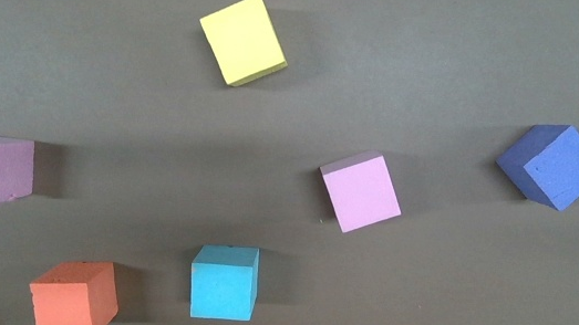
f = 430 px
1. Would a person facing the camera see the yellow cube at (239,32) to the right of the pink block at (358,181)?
yes
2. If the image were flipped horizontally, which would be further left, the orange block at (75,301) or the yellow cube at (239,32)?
the yellow cube
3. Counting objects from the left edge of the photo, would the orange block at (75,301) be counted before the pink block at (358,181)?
yes
